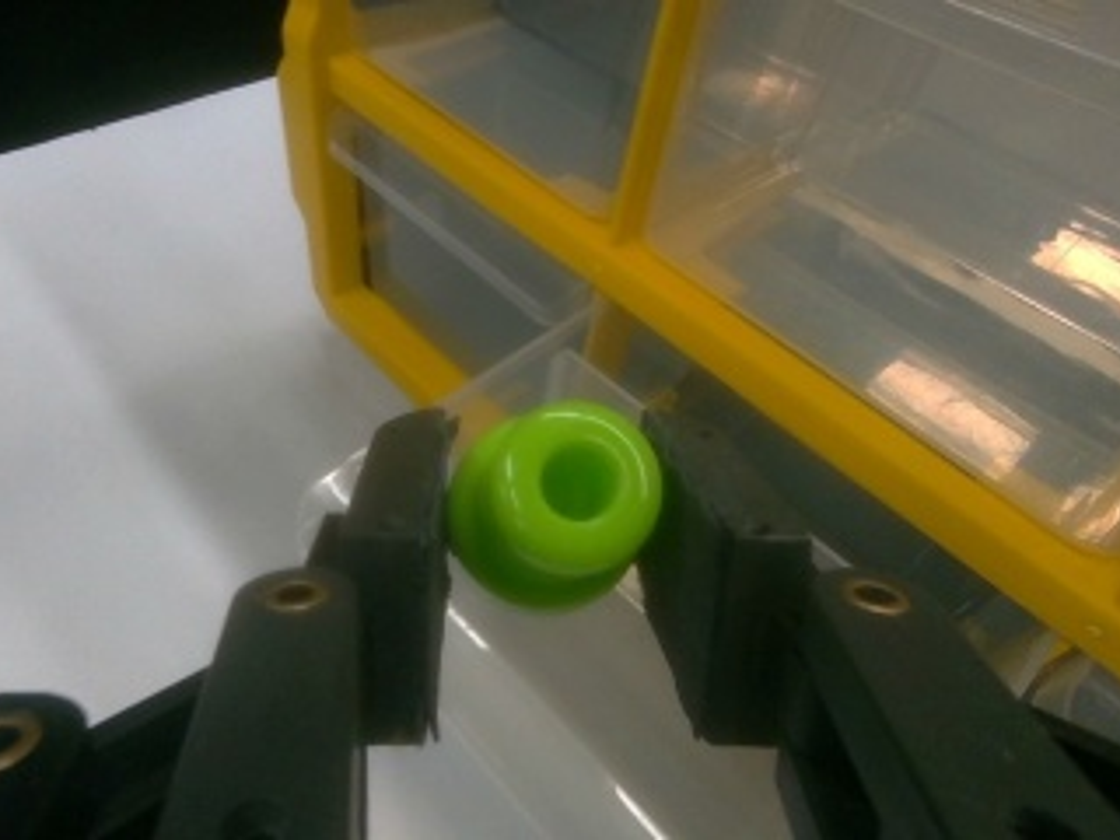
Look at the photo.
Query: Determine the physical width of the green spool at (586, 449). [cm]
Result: ~2.5 cm.
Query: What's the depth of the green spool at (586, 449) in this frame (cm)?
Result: ~8.7 cm.
